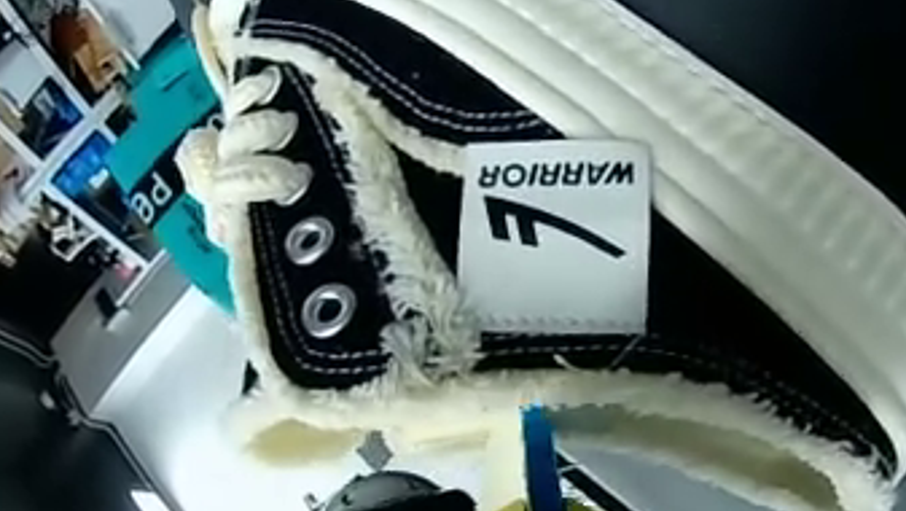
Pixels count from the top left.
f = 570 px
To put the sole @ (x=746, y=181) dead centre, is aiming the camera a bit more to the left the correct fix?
no
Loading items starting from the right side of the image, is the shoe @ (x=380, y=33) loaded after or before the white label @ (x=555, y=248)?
after
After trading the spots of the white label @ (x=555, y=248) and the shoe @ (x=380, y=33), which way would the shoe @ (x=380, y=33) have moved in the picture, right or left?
right
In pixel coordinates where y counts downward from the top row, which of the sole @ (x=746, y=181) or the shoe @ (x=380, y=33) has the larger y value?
the sole
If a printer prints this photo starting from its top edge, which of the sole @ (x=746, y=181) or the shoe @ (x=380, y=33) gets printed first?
the shoe
